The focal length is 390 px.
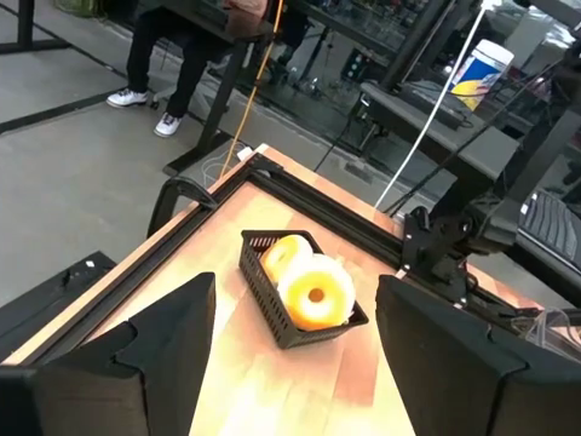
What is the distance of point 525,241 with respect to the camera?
0.905 meters

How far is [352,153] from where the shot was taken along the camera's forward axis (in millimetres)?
3558

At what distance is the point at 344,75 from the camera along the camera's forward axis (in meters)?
3.727

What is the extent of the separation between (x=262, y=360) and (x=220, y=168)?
208.6 centimetres

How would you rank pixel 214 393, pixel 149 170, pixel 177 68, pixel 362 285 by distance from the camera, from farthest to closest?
pixel 177 68 > pixel 149 170 > pixel 362 285 > pixel 214 393

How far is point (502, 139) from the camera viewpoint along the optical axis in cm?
119.4

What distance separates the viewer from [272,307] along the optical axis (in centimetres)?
45.0

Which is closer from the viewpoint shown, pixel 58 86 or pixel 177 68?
pixel 58 86

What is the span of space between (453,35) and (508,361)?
1.197 m

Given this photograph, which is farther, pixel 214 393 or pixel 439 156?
pixel 439 156

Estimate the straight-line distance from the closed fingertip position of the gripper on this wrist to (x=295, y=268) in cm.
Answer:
33.7

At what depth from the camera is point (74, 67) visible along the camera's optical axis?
266.6cm

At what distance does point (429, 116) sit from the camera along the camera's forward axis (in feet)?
3.522

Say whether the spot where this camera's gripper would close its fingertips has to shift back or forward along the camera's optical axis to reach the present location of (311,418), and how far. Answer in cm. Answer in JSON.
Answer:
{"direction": "forward", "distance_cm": 28.8}

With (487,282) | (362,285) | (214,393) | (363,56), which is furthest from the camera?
(363,56)

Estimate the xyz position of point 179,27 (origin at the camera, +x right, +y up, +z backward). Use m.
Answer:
(-0.638, 1.094, -2.201)

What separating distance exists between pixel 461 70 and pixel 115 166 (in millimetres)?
1652

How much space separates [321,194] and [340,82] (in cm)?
326.8

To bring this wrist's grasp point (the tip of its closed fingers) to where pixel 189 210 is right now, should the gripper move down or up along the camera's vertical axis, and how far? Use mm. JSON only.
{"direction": "up", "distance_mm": 31}

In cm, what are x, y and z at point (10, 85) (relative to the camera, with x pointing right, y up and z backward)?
(-165.3, 78.3, -216.6)

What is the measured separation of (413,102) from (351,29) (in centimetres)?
245.2

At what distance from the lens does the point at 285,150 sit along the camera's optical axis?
3061 millimetres

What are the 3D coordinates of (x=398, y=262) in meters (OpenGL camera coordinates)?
(0.186, -0.077, -0.699)

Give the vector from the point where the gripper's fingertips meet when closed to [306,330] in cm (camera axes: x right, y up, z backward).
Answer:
(1.6, -10.4, -32.8)

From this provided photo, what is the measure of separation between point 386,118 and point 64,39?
9.820ft

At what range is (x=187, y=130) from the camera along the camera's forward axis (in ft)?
8.774

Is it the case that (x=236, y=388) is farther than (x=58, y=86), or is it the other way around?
(x=58, y=86)
